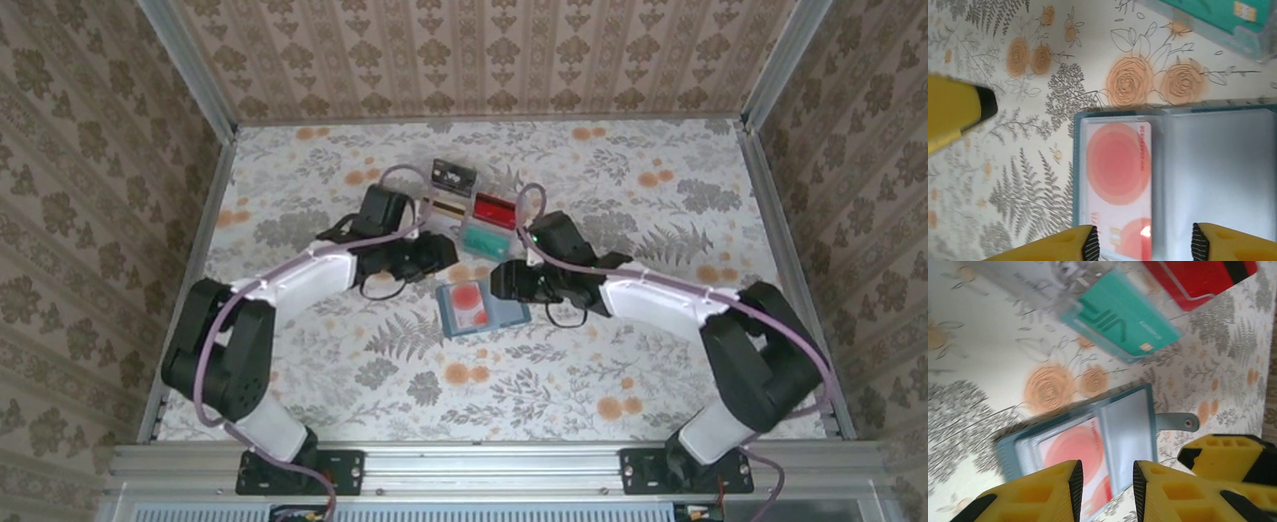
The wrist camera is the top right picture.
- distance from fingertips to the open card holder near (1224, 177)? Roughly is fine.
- 6 cm
